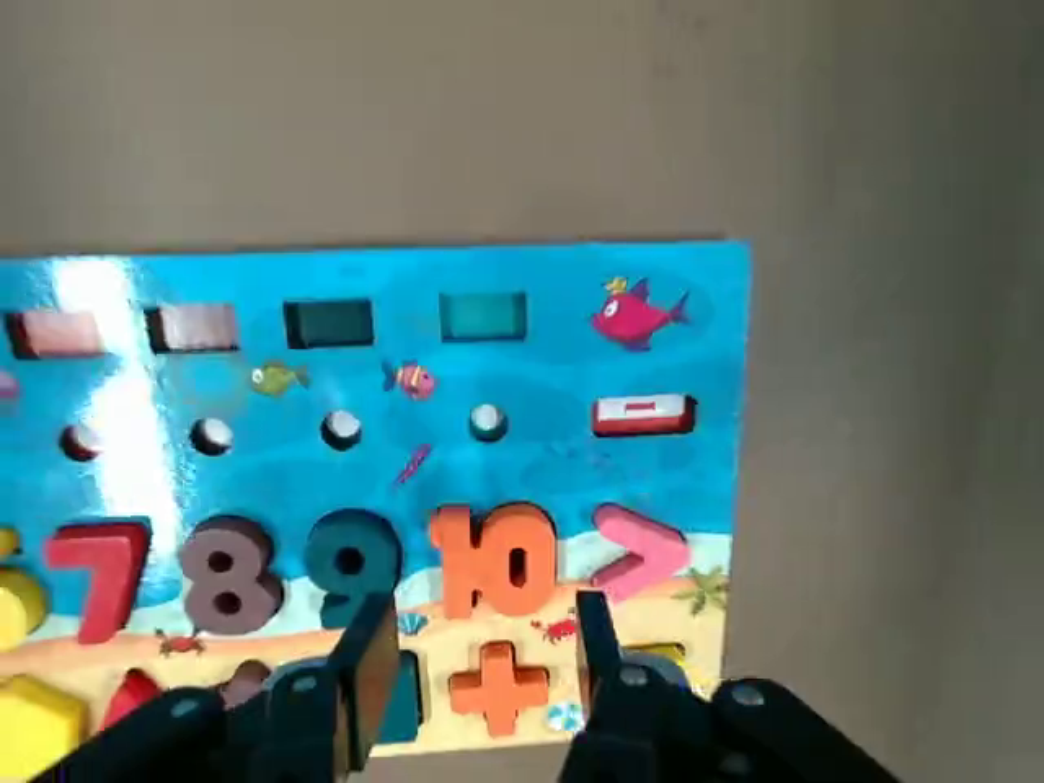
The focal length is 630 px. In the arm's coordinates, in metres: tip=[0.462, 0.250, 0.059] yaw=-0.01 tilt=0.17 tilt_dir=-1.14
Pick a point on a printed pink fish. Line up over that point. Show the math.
Printed pink fish: pixel (625, 318)
Spot straight below the gripper: (487, 532)
Error right in the image: about 0.042 m
Error up in the image: about 0.065 m
Image right, in the arm's axes = (cos(yaw), sin(yaw)) = (cos(-0.01), sin(-0.01)) = (1.000, -0.010)
Image up, in the arm's axes = (-sin(yaw), cos(yaw)) = (0.010, 1.000)
Move = error right * image right + error up * image up = 0.042 * (1.000, -0.010) + 0.065 * (0.010, 1.000) = (0.043, 0.065) m
Goal = tip + move = (0.462, 0.250) + (0.043, 0.065) = (0.505, 0.315) m
Length of the move = sqrt(0.043^2 + 0.065^2) = 0.078 m
Already lined up (within 0.02 m)? 0.078 >= 0.02, so no
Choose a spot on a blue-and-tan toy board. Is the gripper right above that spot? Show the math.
Blue-and-tan toy board: pixel (252, 441)
Spot straight below the gripper: (487, 532)
Error right in the image: about -0.071 m
Error up in the image: about 0.030 m
Image right, in the arm's axes = (cos(yaw), sin(yaw)) = (cos(-0.01), sin(-0.01)) = (1.000, -0.010)
Image up, in the arm's axes = (-sin(yaw), cos(yaw)) = (0.010, 1.000)
Move = error right * image right + error up * image up = -0.071 * (1.000, -0.010) + 0.030 * (0.010, 1.000) = (-0.071, 0.031) m
Goal = tip + move = (0.462, 0.250) + (-0.071, 0.031) = (0.391, 0.281) m
Length of the move = sqrt((-0.071)^2 + 0.031^2) = 0.077 m
Lined up (within 0.02 m)? 0.077 >= 0.02, so no
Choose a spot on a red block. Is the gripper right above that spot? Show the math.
Red block: pixel (110, 550)
Spot straight below the gripper: (487, 532)
Error right in the image: about -0.115 m
Error up in the image: about -0.002 m
Image right, in the arm's axes = (cos(yaw), sin(yaw)) = (cos(-0.01), sin(-0.01)) = (1.000, -0.010)
Image up, in the arm's axes = (-sin(yaw), cos(yaw)) = (0.010, 1.000)
Move = error right * image right + error up * image up = -0.115 * (1.000, -0.010) + (-0.002) * (0.010, 1.000) = (-0.115, -0.001) m
Goal = tip + move = (0.462, 0.250) + (-0.115, -0.001) = (0.347, 0.249) m
Length of the move = sqrt((-0.115)^2 + (-0.001)^2) = 0.115 m
Lined up (within 0.02 m)? 0.115 >= 0.02, so no
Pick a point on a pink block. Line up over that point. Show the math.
Pink block: pixel (658, 550)
Spot straight below the gripper: (487, 532)
Error right in the image: about 0.055 m
Error up in the image: about -0.011 m
Image right, in the arm's axes = (cos(yaw), sin(yaw)) = (cos(-0.01), sin(-0.01)) = (1.000, -0.010)
Image up, in the arm's axes = (-sin(yaw), cos(yaw)) = (0.010, 1.000)
Move = error right * image right + error up * image up = 0.055 * (1.000, -0.010) + (-0.011) * (0.010, 1.000) = (0.055, -0.012) m
Goal = tip + move = (0.462, 0.250) + (0.055, -0.012) = (0.517, 0.238) m
Length of the move = sqrt(0.055^2 + (-0.012)^2) = 0.056 m
Already lined up (within 0.02 m)? 0.056 >= 0.02, so no
